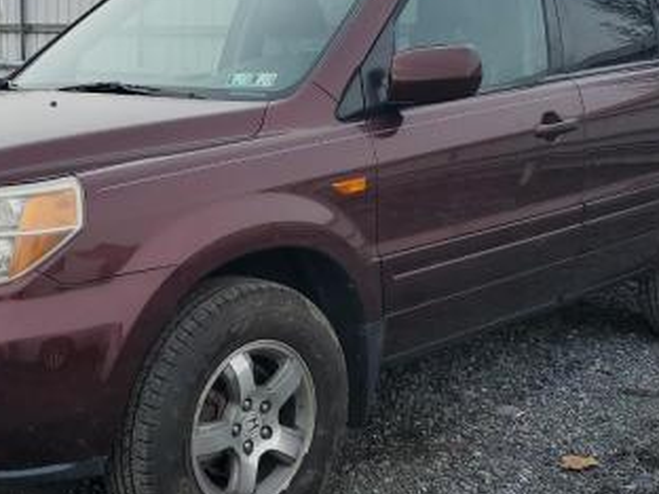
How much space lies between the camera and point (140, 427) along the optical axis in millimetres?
2617

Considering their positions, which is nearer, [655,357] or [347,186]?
[347,186]

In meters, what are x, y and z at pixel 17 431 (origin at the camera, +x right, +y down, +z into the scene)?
(-0.77, 0.46, 2.45)

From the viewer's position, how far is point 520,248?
379 cm

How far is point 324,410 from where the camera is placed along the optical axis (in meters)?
3.08

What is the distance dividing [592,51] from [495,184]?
0.93 metres

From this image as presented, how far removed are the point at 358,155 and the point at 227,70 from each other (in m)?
0.57

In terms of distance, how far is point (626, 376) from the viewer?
4568mm

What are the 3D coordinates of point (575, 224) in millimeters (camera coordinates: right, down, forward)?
(955, -88, 4043)

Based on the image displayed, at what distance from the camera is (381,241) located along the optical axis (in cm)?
324

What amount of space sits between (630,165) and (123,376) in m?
2.60

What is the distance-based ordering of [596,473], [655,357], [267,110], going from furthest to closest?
1. [655,357]
2. [596,473]
3. [267,110]

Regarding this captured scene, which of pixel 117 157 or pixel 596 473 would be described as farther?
pixel 596 473

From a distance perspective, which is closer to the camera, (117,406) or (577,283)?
(117,406)

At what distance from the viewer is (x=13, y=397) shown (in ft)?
7.90

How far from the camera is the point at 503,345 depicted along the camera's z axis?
4912 millimetres

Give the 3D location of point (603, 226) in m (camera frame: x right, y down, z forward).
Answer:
(1.10, -0.08, 4.22)

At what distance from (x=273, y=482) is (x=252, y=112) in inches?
43.2

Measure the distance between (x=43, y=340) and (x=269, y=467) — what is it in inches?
36.0

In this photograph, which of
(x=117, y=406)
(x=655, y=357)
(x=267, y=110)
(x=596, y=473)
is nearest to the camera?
(x=117, y=406)

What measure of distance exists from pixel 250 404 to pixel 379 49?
4.03 feet

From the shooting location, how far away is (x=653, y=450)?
381 centimetres

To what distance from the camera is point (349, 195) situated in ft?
10.2
